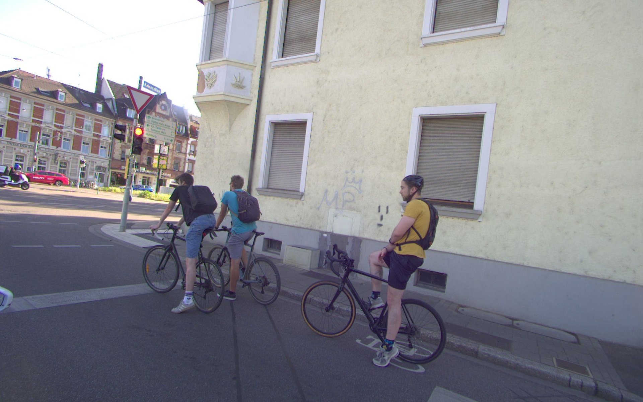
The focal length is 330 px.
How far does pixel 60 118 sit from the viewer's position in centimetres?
4830

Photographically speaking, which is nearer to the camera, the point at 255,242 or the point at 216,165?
the point at 255,242

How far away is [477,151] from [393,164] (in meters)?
1.62

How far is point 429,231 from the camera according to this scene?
351 cm

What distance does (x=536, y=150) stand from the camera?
5.71 m

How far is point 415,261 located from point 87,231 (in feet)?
33.2

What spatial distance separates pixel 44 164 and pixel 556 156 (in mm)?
61640

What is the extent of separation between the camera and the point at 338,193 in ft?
25.0

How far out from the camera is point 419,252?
347cm

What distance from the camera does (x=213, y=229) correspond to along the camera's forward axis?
4439 mm

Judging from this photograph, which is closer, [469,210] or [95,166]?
[469,210]

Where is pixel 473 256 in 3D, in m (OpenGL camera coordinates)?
(2.79, -0.83, -6.11)

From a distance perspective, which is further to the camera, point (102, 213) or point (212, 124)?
point (102, 213)

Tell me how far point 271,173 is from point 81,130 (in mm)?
55836

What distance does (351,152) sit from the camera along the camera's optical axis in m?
7.51

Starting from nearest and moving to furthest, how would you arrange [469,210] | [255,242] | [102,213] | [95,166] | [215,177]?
[255,242]
[469,210]
[215,177]
[102,213]
[95,166]

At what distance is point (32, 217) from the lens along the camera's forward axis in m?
10.7

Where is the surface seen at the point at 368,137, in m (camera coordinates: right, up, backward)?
(1.00, 1.56, -7.35)

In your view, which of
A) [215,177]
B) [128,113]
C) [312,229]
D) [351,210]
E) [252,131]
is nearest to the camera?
[351,210]

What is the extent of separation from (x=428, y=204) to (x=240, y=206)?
2785 mm

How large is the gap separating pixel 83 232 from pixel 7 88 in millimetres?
50574

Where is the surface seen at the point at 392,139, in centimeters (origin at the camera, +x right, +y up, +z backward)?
(148, 145, -704)

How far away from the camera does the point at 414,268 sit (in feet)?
11.3
